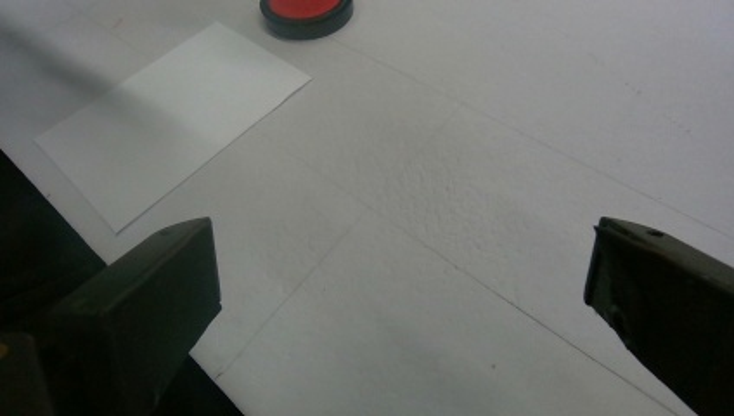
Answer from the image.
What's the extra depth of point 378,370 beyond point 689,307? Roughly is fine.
9 cm.
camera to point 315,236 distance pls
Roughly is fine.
19 cm.
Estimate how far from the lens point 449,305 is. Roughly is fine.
17 cm.
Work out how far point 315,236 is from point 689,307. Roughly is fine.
15 cm.
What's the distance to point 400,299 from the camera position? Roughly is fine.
18 cm.
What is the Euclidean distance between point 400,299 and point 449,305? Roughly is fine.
2 cm.
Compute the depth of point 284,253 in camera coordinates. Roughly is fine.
19 cm.
